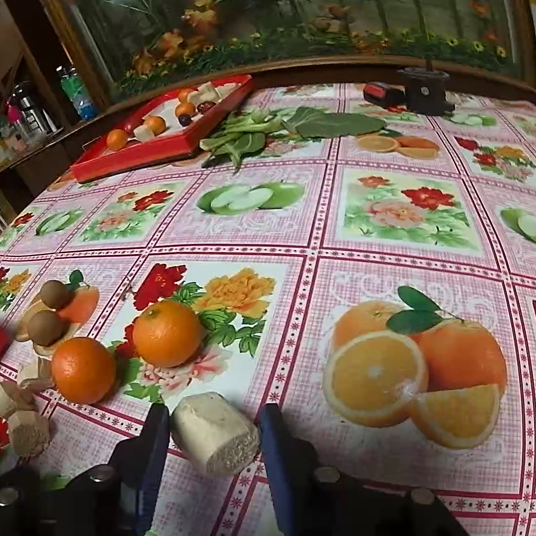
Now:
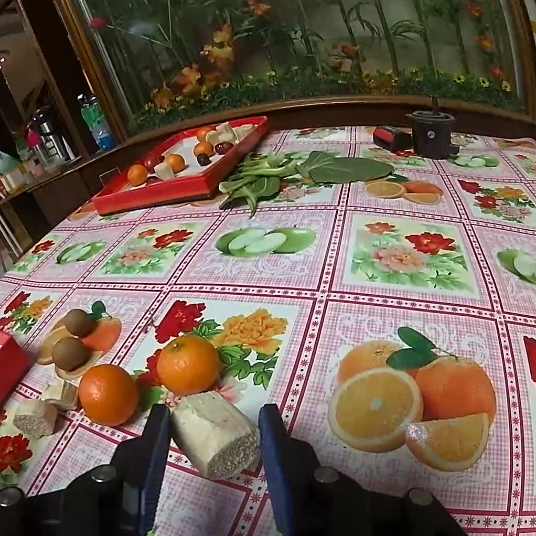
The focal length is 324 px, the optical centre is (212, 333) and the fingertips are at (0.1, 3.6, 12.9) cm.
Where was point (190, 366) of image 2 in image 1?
[168, 335]
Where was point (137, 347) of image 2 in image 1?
[115, 316]
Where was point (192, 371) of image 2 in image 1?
[170, 340]
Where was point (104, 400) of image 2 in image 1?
[79, 376]
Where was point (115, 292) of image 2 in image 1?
[93, 259]
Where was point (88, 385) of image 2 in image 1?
[61, 361]
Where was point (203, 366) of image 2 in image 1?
[183, 333]
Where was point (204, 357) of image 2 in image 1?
[183, 325]
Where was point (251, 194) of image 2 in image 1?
[235, 151]
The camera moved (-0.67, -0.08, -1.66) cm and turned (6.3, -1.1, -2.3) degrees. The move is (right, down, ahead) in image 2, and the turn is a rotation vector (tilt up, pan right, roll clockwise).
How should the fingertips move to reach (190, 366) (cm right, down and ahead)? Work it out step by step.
Same point in image 1: (168, 335)
Lens distortion: small
Corrected for the turn = (168, 335) rotated by (-6.3, 1.1, 2.3) degrees = (173, 369)
Disparity in x = 173 − 190 = -17 px
Pixels from centre = 173 − 212 = -39 px
Depth = (focal length × move right − pixels from centre × move ahead) / disparity = (324 × (-0.67) − (-39) × (-1.66)) / (-17) = (-217.08 − 64.74) / (-17) = -281.82 / (-17) = 16.6 cm
Right of the camera = (x − centre x) × depth / focal length = (190 − 212) × 16.6 / 324 = -1.1 cm
Down from the camera = (y − centre y) × depth / focal length = (366 − 333) × 16.6 / 324 = 1.7 cm
From the fingertips = (right, down, depth) − fingertips = (-1.1, 1.7, 16.6) − (0.1, 3.6, 12.9) = (-1.2, -1.9, 3.7) cm
Would closing now pinch that exact spot? no
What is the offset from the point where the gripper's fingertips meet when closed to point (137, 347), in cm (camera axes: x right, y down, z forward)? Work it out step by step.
Same point in image 1: (115, 316)
Lens distortion: too large to triangulate
Depth ≈ 21.7 cm
Right of the camera = (x − centre x) × depth / focal length = (137 − 212) × 21.7 / 324 = -5.0 cm
Down from the camera = (y − centre y) × depth / focal length = (347 − 333) × 21.7 / 324 = 0.9 cm
From the fingertips = (right, down, depth) − fingertips = (-5.0, 0.9, 21.7) − (0.1, 3.6, 12.9) = (-5.1, -2.7, 8.8) cm
Would closing now pinch that exact spot? no
